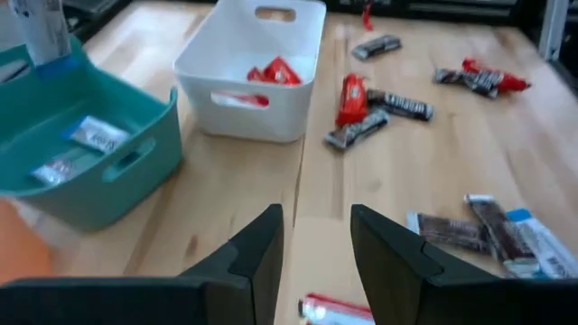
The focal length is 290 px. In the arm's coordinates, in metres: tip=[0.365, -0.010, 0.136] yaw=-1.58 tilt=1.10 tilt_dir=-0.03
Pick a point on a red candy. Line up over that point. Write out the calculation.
Red candy: at (334, 310)
Spot straight below the gripper: (298, 321)
Offset right in the image ≈ 0.026 m
Offset up in the image ≈ 0.006 m
Image right, in the arm's axes = (cos(yaw), sin(yaw)) = (cos(-1.58), sin(-1.58)) = (-0.009, -1.000)
Image up, in the arm's axes = (-sin(yaw), cos(yaw)) = (1.000, -0.009)
Move = offset right × image right + offset up × image up = 0.026 × (-0.009, -1.000) + 0.006 × (1.000, -0.009) = (0.006, -0.026) m
Goal = tip + move = (0.365, -0.010) + (0.006, -0.026) = (0.371, -0.036) m
Length of the move = √(0.006² + (-0.026)²) = 0.027 m
Lined up to begin with (within 0.02 m)? 0.027 ≥ 0.02, so no
